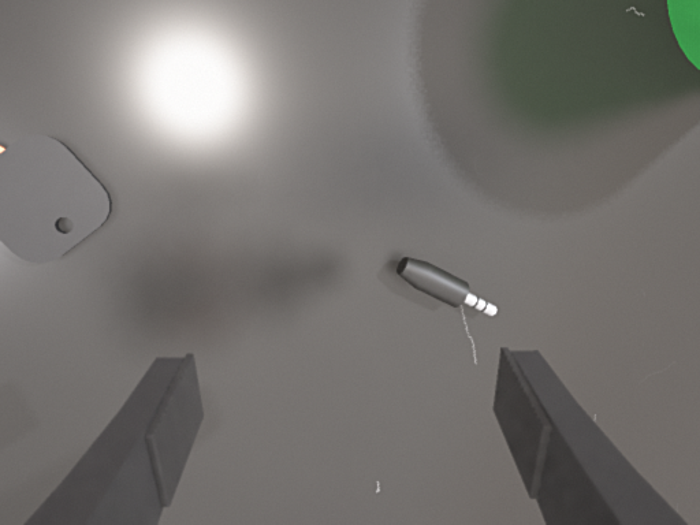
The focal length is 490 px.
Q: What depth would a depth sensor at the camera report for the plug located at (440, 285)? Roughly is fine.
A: About 14 cm.
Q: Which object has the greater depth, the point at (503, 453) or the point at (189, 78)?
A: The point at (503, 453) is the farther one.
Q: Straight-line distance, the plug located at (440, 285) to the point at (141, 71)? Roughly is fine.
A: Straight line: 10 cm.
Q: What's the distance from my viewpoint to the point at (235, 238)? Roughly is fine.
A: It's about 13 cm away.
